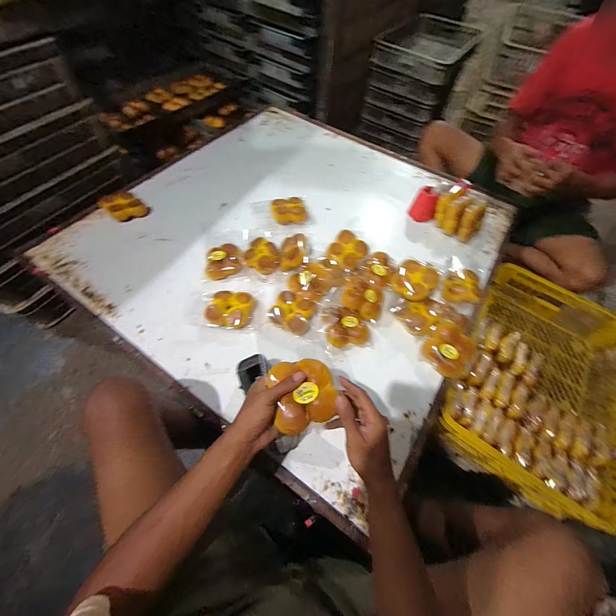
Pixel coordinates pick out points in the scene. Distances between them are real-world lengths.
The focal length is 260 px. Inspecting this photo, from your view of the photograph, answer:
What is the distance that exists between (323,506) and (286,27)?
1899 millimetres

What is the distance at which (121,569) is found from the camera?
0.979 feet

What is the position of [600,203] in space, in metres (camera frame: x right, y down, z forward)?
(1.380, -0.494, 1.237)

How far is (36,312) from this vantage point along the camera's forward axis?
91.6 cm

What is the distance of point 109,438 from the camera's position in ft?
1.27

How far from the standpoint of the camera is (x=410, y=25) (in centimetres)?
156.4

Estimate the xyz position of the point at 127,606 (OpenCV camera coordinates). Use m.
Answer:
(-0.214, 0.353, 0.310)

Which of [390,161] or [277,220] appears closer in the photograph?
[277,220]

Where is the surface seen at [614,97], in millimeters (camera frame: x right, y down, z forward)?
(859, -589, 736)

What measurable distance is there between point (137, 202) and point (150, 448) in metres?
0.80

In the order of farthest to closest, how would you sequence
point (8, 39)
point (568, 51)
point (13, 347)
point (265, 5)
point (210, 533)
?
point (265, 5) > point (13, 347) > point (568, 51) > point (8, 39) > point (210, 533)

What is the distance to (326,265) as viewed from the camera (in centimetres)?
75.7

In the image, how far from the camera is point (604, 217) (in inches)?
48.23

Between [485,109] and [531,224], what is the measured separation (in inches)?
30.42

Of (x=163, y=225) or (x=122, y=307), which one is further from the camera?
(x=163, y=225)

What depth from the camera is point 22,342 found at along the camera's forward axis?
967mm

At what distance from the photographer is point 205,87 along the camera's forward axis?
153.8 centimetres

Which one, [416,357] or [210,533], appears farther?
[416,357]

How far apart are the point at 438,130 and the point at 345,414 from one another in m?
1.19

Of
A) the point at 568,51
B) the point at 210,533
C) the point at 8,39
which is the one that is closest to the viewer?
the point at 210,533

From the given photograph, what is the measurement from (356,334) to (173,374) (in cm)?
47.3

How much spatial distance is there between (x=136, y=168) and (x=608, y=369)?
200.0 centimetres

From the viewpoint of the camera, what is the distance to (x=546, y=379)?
83.8cm
